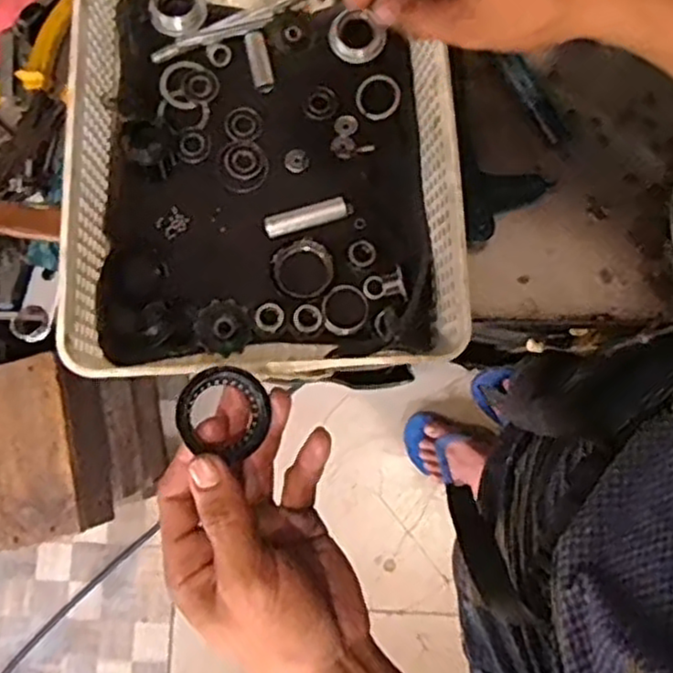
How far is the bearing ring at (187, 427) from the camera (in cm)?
37.3
